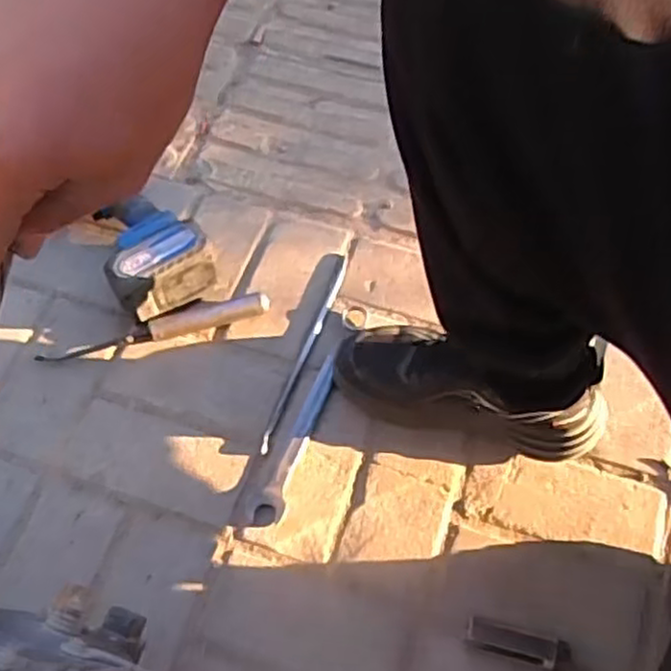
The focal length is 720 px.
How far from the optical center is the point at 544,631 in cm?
63.2

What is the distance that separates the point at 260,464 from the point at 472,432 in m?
0.215

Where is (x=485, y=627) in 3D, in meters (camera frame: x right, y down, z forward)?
(0.134, 0.263, 0.624)

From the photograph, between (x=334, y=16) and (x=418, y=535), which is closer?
(x=418, y=535)

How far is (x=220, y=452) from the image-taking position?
72.0cm

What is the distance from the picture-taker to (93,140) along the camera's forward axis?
23.4cm

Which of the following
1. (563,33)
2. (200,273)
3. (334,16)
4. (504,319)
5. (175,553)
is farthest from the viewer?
(334,16)

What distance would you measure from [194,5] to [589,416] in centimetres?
57.5

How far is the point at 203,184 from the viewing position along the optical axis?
909mm

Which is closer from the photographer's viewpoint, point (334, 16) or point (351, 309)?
point (351, 309)

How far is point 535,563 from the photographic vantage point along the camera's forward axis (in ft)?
2.203

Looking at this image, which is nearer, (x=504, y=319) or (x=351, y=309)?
(x=504, y=319)

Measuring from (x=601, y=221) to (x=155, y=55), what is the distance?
0.983ft

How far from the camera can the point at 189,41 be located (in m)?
0.238

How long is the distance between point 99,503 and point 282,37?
677 mm

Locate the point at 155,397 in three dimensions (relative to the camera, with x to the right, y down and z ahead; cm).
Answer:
(-18.9, 6.8, 74.7)

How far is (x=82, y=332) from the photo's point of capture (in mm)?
798

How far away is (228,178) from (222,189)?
0.75 inches

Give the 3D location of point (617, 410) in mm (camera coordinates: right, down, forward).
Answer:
(292, 81, 757)

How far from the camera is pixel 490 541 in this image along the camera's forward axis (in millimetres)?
681

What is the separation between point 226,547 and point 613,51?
0.513 m

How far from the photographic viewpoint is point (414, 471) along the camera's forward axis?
28.25 inches

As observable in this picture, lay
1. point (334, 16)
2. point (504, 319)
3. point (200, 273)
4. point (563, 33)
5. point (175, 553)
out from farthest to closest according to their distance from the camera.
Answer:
point (334, 16) → point (200, 273) → point (175, 553) → point (504, 319) → point (563, 33)
